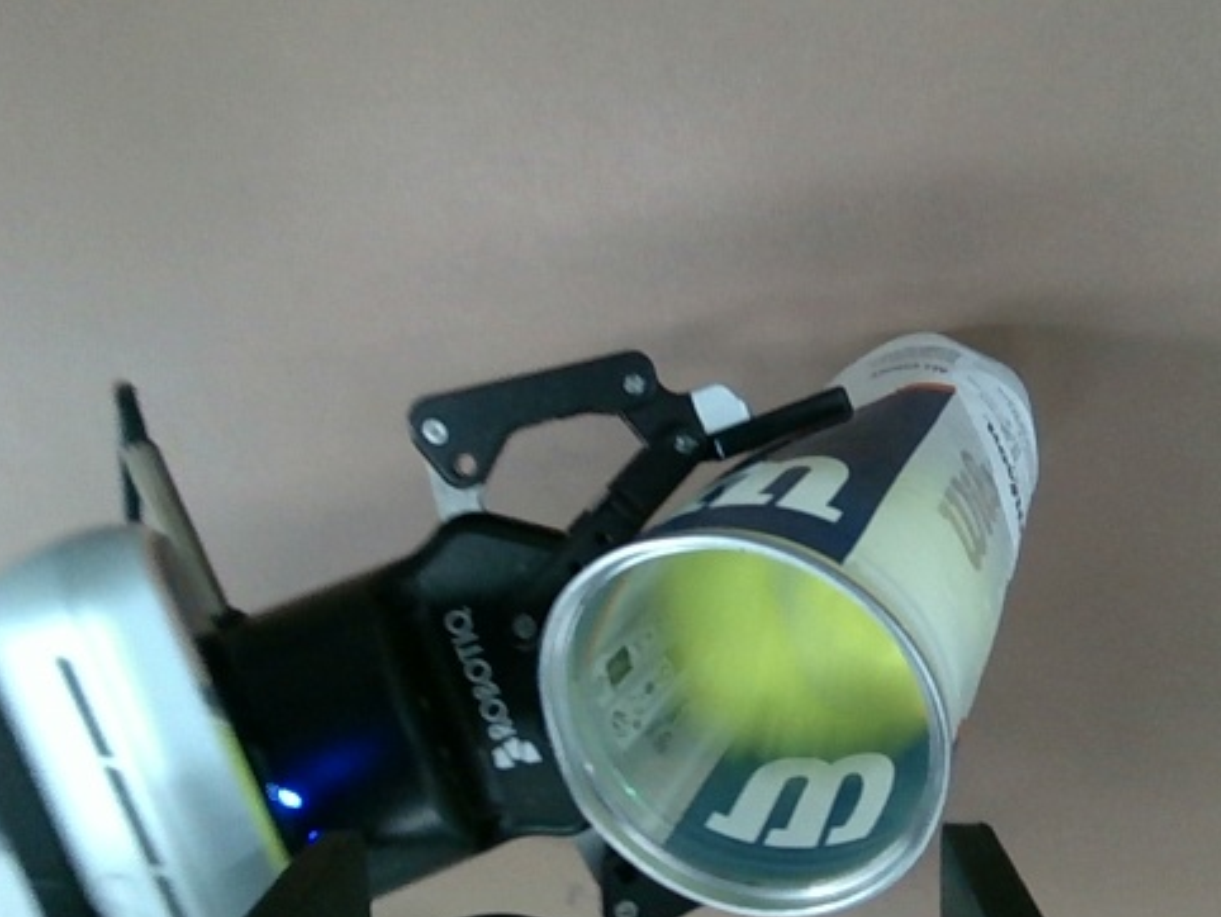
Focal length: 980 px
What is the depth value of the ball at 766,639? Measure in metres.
Looks like 0.24 m.

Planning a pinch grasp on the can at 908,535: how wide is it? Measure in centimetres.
That'd be about 8 cm.

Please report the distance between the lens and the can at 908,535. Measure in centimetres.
Its depth is about 20 cm.

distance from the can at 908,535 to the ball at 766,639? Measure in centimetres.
I'd say 6 cm.

